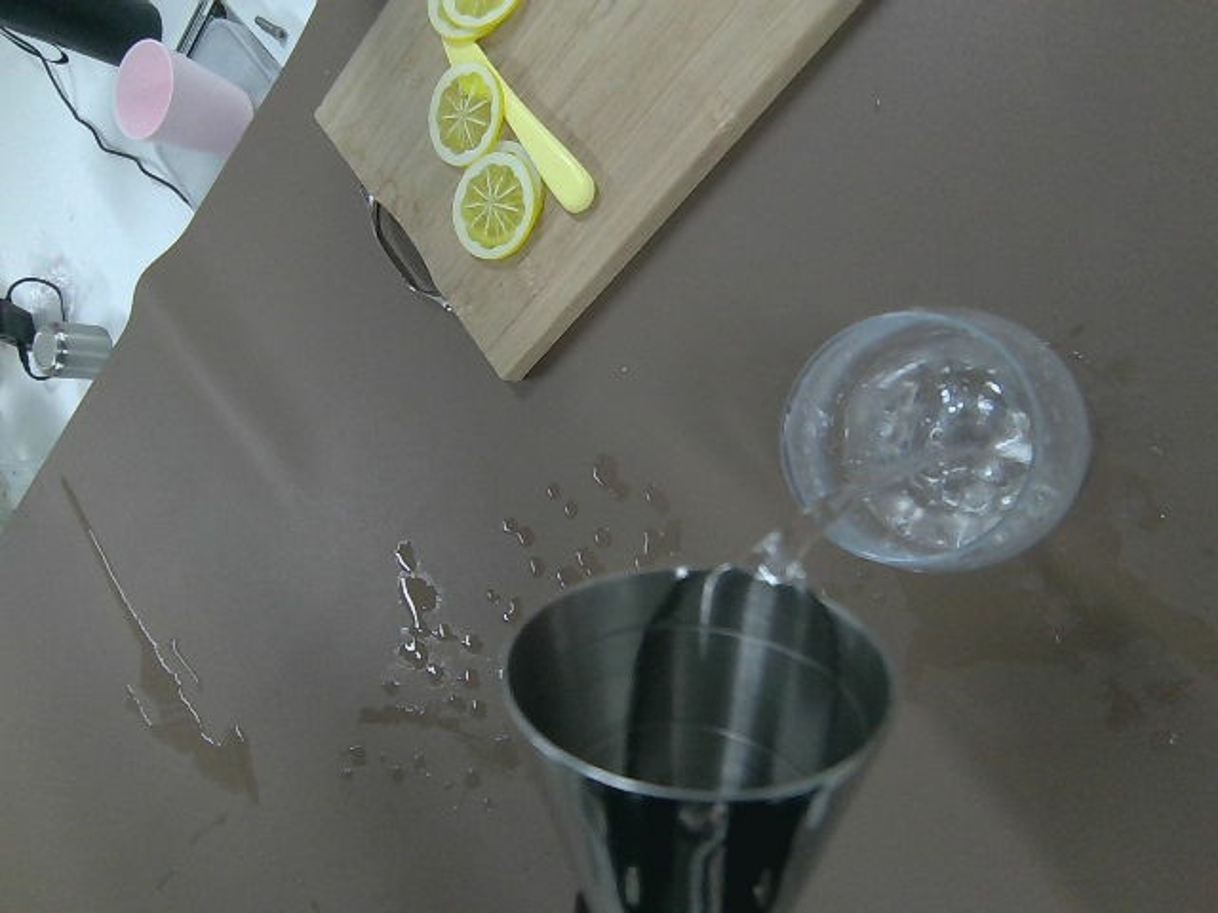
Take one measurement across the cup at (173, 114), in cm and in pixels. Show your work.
Physical size ≈ 6.6 cm
Edges: (159, 141), (199, 66)
Size in pixels = √((199 - 159)² + (141 - 66)²) = 85 px
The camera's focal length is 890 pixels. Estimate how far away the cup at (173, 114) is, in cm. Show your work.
Distance from the camera = focal length · physical size / size in pixels = 890 · 6.6 / 85 = 69.1 cm
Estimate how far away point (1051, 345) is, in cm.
37.4
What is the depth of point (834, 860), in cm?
42.6
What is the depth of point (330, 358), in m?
0.599
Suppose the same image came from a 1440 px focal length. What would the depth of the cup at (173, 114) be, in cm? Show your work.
Distance from the camera = focal length · physical size / size in pixels = 1440 · 6.6 / 85 = 111.8 cm
